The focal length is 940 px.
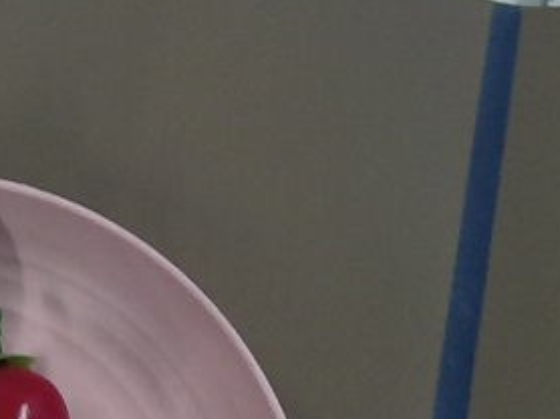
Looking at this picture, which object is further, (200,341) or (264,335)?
(264,335)

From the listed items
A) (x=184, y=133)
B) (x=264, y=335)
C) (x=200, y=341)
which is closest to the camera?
(x=200, y=341)

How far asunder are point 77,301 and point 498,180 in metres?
0.136

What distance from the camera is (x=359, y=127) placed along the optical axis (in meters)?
0.306

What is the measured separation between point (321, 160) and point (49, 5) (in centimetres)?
10.7

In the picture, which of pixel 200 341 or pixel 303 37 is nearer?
pixel 200 341

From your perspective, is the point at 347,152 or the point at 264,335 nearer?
the point at 264,335

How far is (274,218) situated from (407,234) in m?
0.041

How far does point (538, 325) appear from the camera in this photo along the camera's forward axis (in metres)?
0.286

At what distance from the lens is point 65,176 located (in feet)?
0.955

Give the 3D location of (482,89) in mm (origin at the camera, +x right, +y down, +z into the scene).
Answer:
(65, -38, 316)

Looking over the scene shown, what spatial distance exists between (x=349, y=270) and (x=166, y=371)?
0.066 m

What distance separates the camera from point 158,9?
0.318m

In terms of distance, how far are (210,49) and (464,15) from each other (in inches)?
3.36

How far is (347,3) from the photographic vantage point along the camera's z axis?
1.065ft

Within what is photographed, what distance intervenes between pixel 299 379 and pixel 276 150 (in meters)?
0.074

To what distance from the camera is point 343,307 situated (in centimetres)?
28.3

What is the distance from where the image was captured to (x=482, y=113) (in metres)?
0.312

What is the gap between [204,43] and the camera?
0.314 meters

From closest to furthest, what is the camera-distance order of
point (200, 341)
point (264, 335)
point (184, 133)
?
point (200, 341) < point (264, 335) < point (184, 133)

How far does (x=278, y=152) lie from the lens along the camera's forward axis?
0.301 meters

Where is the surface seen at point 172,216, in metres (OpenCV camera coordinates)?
(-0.033, 0.002, 0.289)

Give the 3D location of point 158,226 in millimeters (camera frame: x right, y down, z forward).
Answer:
(-37, 5, 288)
